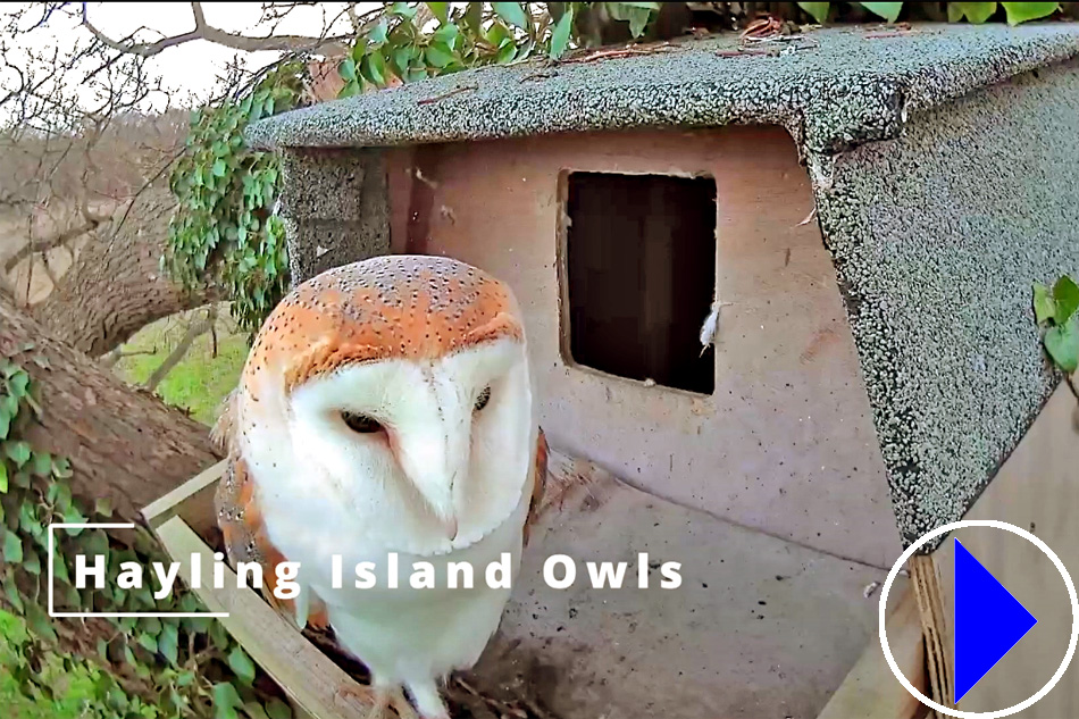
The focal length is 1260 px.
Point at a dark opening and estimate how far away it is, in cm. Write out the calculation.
Location: (641, 275)
Edge pixels: (632, 175), (657, 382)
Apparent span = sqrt((657 - 632)^2 + (382 - 175)^2) = 209 px
Real span: about 16.0 cm
Depth = focal length * real span / apparent span = 1260 * 16.0 / 209 = 96.5 cm
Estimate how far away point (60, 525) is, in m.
0.915
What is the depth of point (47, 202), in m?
0.839
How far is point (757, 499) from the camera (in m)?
0.942
